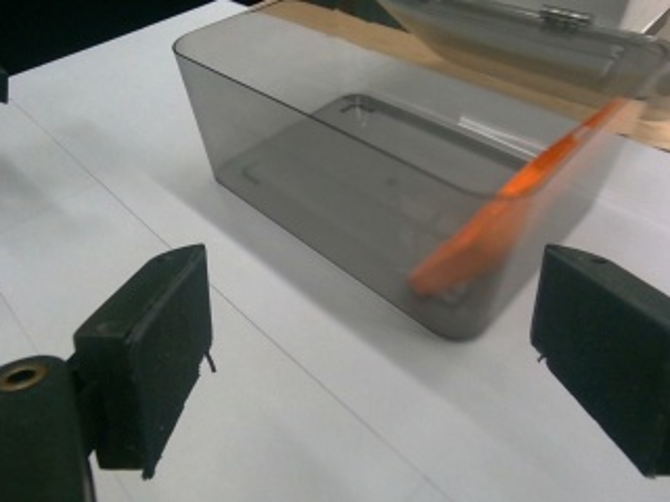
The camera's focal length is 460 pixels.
[request] In this picture, how far from the camera is the point at [86, 78] in inches? Roughly is fine. Number only.
[reply] 18
[request] I'm trying to tell which is farther from the camera, the point at [652, 461] or the point at [128, 122].
[reply] point at [128, 122]
[request] In three-dimensional space, how far apart are the point at [218, 283] and the point at [338, 452] in inches? Roughly is fine. Number only.
[reply] 5
